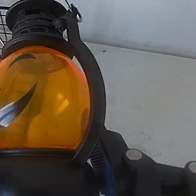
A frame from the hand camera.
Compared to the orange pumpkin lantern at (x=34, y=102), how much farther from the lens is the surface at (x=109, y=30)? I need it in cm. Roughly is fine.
23
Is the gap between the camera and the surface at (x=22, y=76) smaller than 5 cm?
no
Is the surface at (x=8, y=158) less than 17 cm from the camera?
yes
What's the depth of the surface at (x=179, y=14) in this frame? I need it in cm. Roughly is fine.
28
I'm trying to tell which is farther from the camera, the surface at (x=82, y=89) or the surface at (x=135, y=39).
surface at (x=135, y=39)
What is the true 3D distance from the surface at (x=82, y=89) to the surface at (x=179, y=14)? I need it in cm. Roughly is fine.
25
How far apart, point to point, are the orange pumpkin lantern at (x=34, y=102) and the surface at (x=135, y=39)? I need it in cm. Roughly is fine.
27
